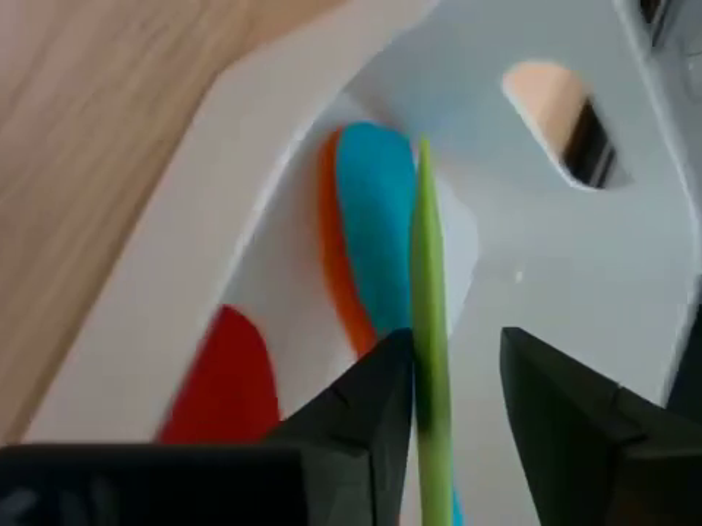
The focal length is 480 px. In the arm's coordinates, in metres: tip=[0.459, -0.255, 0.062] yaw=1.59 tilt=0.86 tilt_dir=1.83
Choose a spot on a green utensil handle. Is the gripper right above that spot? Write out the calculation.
Green utensil handle: at (429, 294)
Where the gripper would land: (312, 308)
Error right in the picture ≈ -0.007 m, after correcting for the viewing angle (in raw pixels, the point is right of the landing spot)
Error up in the picture ≈ 0.013 m
Picture right, in the arm's axes = (cos(yaw), sin(yaw)) = (cos(1.59), sin(1.59)) = (-0.019, 1.000)
Picture up, in the arm's axes = (-sin(yaw), cos(yaw)) = (-1.000, -0.019)
Move = error right × picture right + error up × picture up = -0.007 × (-0.019, 1.000) + 0.013 × (-1.000, -0.019) = (-0.013, -0.007) m
Target = tip + move = (0.459, -0.255) + (-0.013, -0.007) = (0.446, -0.262) m
Distance to move = √((-0.013)² + (-0.007)²) = 0.015 m
Lined up (within 0.02 m)? 0.015 < 0.02, so yes
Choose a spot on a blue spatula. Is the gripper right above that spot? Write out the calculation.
Blue spatula: at (379, 219)
Where the gripper would land: (312, 308)
Error right in the picture ≈ 0.011 m
Error up in the picture ≈ 0.027 m
Picture right, in the arm's axes = (cos(yaw), sin(yaw)) = (cos(1.59), sin(1.59)) = (-0.019, 1.000)
Picture up, in the arm's axes = (-sin(yaw), cos(yaw)) = (-1.000, -0.019)
Move = error right × picture right + error up × picture up = 0.011 × (-0.019, 1.000) + 0.027 × (-1.000, -0.019) = (-0.027, 0.010) m
Target = tip + move = (0.459, -0.255) + (-0.027, 0.010) = (0.432, -0.245) m
Distance to move = √((-0.027)² + 0.010²) = 0.029 m
Lined up (within 0.02 m)? 0.029 ≥ 0.02, so no
